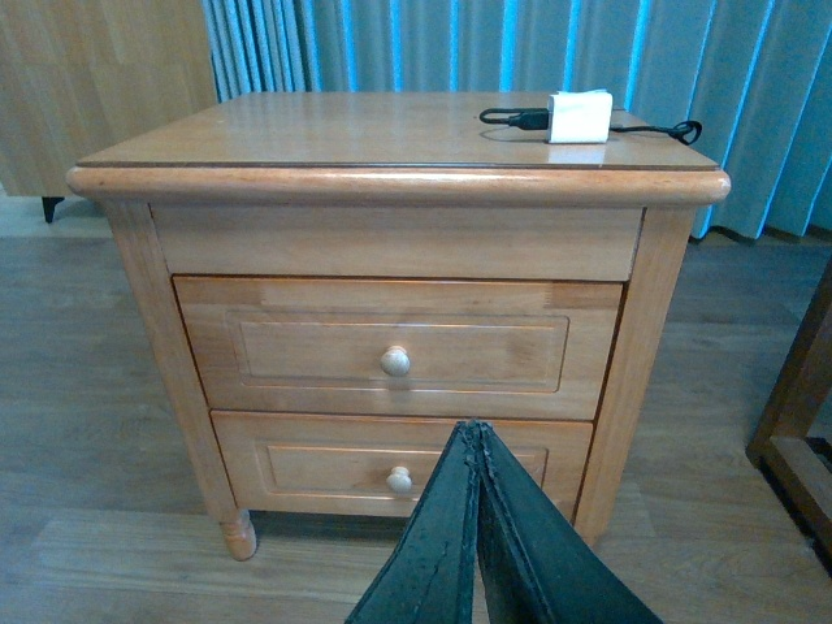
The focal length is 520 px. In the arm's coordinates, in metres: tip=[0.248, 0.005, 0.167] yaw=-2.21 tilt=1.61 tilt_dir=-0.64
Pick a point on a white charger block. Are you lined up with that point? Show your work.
White charger block: at (581, 116)
Where the gripper would land, going straight down: below the image
Error right in the image ≈ 0.124 m
Error up in the image ≈ 0.365 m
Image right, in the arm's axes = (cos(yaw), sin(yaw)) = (cos(-2.21), sin(-2.21)) = (-0.597, -0.803)
Image up, in the arm's axes = (-sin(yaw), cos(yaw)) = (0.803, -0.597)
Move = error right * image right + error up * image up = 0.124 * (-0.597, -0.803) + 0.365 * (0.803, -0.597) = (0.219, -0.317) m
New position = tip + move = (0.248, 0.005) + (0.219, -0.317) = (0.467, -0.312) m
Distance to move = sqrt(0.219^2 + (-0.317)^2) = 0.385 m
Lined up (within 0.02 m)? 0.385 >= 0.02, so no
